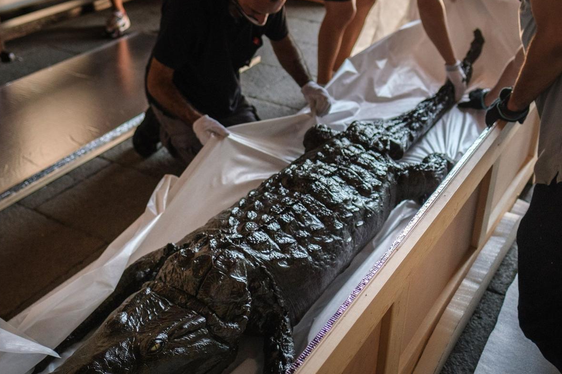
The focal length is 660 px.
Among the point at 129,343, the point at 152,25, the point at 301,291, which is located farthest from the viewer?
the point at 152,25

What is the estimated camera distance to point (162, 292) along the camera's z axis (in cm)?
175

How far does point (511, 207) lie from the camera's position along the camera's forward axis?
9.47 feet

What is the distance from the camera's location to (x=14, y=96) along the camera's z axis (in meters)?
3.80

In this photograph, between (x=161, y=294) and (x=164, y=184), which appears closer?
(x=161, y=294)

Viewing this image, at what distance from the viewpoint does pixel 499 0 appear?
11.4ft

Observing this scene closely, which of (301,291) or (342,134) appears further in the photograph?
(342,134)

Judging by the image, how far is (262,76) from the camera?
13.9 feet

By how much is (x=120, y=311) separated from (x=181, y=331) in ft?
0.58

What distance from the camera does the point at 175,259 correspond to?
5.92 feet

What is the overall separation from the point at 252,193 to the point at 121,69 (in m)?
2.35

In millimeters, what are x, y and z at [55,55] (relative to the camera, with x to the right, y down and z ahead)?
(-1505, -879, 4415)

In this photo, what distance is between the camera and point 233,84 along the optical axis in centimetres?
299

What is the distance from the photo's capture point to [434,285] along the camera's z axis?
7.06 feet

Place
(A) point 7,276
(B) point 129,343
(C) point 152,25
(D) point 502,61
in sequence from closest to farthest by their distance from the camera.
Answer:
1. (B) point 129,343
2. (A) point 7,276
3. (D) point 502,61
4. (C) point 152,25

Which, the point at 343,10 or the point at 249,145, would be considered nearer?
the point at 249,145

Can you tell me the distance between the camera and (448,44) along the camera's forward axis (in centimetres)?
316

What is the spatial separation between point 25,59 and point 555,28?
11.7ft

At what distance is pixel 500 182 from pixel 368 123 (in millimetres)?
574

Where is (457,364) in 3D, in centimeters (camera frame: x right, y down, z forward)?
(59, 59, 222)

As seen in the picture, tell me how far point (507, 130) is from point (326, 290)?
2.92ft

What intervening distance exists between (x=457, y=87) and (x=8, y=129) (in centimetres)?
229

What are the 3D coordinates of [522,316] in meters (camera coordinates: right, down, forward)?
(0.70, 0.38, 1.94)
